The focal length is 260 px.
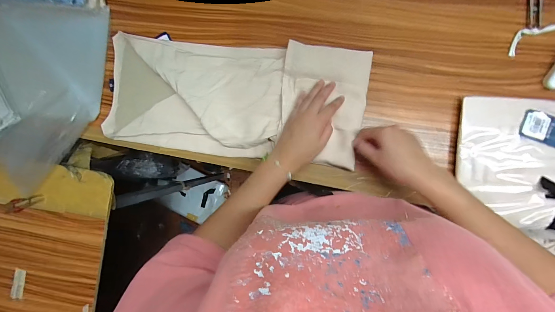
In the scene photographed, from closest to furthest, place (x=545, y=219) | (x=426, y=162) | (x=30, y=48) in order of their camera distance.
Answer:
(x=426, y=162) < (x=545, y=219) < (x=30, y=48)

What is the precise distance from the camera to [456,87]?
17.33 inches

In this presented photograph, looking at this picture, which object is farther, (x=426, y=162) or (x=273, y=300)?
(x=426, y=162)

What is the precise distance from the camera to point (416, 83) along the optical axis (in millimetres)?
452

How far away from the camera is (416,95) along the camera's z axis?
45.3 centimetres

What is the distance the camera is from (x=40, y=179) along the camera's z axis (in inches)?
21.45

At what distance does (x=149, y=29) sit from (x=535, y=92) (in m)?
0.697

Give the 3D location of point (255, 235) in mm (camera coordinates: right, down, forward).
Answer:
(-19, 71, 229)

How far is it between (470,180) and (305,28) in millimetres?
386

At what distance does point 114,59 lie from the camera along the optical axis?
0.513 meters

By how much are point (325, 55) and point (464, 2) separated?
0.838 ft

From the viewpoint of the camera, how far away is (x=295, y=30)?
1.595ft

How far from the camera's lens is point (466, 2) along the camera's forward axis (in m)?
0.439

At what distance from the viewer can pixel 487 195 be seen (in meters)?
0.415

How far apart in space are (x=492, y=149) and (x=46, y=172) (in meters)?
0.844

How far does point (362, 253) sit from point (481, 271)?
0.078 m

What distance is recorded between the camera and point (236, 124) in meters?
0.457

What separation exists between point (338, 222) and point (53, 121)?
0.596 m

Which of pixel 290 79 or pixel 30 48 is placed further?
pixel 30 48

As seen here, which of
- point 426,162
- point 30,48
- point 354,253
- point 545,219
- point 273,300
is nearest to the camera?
point 273,300

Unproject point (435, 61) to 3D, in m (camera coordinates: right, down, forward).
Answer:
(0.274, -0.165, 0.446)

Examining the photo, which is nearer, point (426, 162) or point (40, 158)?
point (426, 162)

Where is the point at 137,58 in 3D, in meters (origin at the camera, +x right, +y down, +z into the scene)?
(-0.270, -0.188, 0.495)
